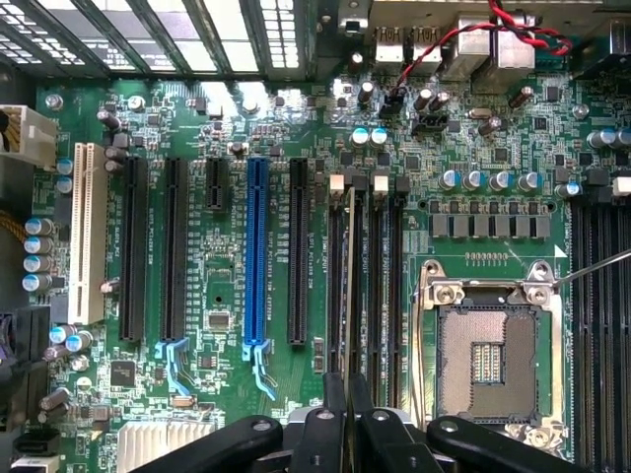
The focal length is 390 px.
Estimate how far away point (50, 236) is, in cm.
19.3
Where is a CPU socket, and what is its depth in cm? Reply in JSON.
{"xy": [489, 355], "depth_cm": 19.4}
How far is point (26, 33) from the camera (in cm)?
16.0
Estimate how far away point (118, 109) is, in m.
0.20
